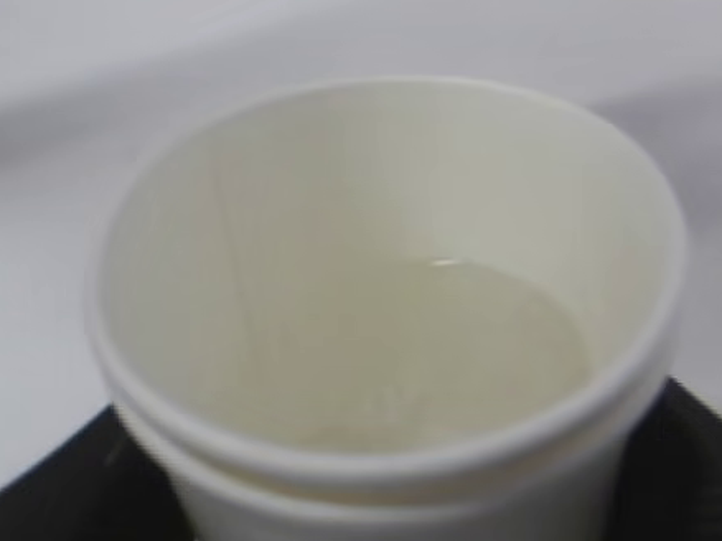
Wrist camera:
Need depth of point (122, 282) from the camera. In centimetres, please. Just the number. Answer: 10.0
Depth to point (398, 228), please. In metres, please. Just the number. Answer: 0.121
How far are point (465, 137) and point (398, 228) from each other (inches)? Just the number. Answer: 0.7
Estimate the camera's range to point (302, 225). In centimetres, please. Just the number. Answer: 11.9
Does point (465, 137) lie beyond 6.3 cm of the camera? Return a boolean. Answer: true
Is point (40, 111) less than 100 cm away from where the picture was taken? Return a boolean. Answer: true
